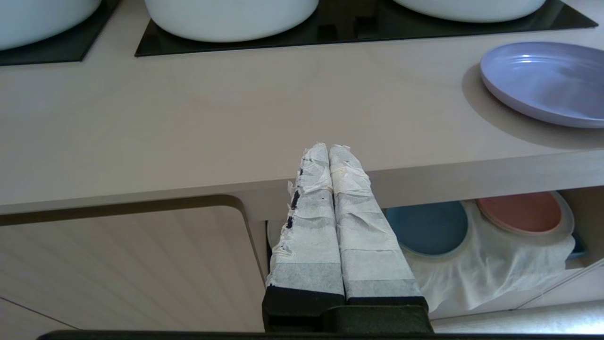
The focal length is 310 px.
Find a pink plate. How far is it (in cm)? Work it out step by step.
Location: (519, 210)
Edge pixels: (487, 217), (560, 210)
Size in pixels = √((560 - 487)² + (217 - 210)²) = 73 px
Actual size ≈ 19.3 cm
Depth = focal length · actual size / size in pixels = 310 · 19.3 / 73 = 82.0 cm
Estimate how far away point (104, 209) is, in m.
0.361
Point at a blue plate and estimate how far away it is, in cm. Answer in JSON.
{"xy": [427, 226], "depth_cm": 78.1}
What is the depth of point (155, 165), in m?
0.357
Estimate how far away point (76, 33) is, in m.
0.551
